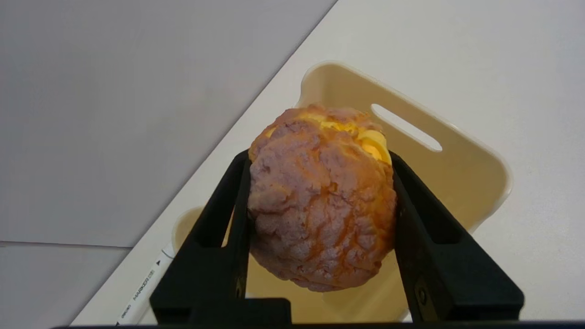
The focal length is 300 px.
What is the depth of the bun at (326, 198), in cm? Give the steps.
True size ≈ 5.3 cm
Endpoints: (248, 196), (396, 200)
Size in the image = √((396 − 248)² + (200 − 196)²) = 148 px
Depth = focal length × true size / size in the image = 300 × 5.3 / 148 = 10.7 cm
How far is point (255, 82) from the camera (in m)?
0.299
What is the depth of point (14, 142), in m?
0.175
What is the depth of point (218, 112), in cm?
28.4
